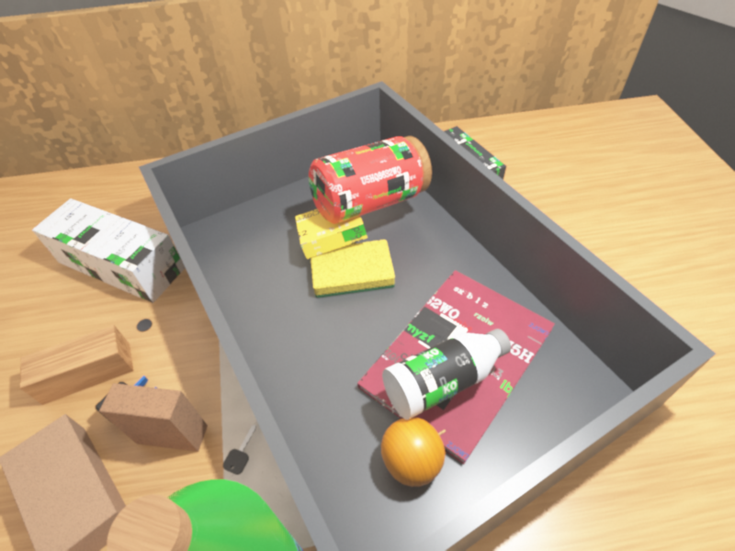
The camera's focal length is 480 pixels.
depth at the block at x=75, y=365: 558 mm.
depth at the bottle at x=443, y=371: 484 mm.
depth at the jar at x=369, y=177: 625 mm.
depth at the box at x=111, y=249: 640 mm.
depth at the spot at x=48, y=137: 939 mm.
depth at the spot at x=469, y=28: 904 mm.
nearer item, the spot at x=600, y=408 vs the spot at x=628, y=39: The spot at x=600, y=408.
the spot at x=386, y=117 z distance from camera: 799 mm.
